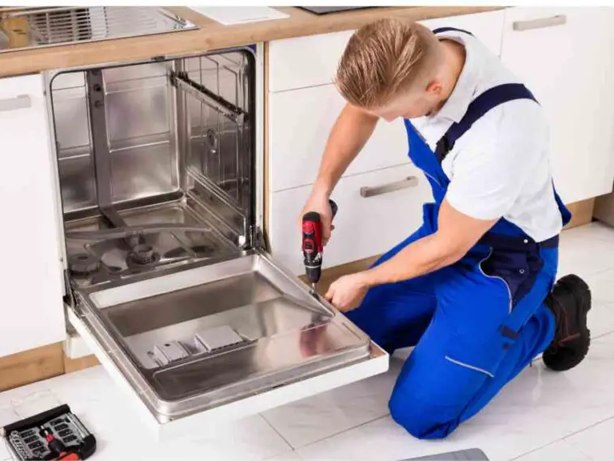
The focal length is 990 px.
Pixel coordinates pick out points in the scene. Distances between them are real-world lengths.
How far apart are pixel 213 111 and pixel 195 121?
0.42 feet

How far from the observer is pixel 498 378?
214 cm

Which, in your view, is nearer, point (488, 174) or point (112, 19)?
point (488, 174)

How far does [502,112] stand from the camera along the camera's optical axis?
185cm

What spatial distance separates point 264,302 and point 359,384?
312 millimetres

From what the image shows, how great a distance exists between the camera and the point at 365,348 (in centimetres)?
191

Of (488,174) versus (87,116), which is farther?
(87,116)

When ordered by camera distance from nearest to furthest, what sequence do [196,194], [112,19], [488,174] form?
[488,174], [112,19], [196,194]

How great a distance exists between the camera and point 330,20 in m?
2.17

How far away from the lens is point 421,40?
1.74 metres

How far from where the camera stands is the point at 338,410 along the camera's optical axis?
7.14ft

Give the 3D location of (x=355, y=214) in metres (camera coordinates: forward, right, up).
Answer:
(2.45, 0.12, 0.04)

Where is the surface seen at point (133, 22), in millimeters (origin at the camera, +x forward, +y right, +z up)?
(2165, -381, 456)

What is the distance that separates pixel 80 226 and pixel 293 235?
574 millimetres

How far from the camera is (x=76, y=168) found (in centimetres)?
256

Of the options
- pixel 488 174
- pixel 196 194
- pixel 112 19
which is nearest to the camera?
pixel 488 174

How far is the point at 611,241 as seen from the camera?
300 centimetres

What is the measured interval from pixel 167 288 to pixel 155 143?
1.85ft

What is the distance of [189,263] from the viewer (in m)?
2.27

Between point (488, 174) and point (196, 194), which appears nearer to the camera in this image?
point (488, 174)

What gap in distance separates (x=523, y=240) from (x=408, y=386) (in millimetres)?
393

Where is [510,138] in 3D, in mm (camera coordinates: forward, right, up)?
(1834, 378, 172)

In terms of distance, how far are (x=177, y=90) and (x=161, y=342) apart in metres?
0.79
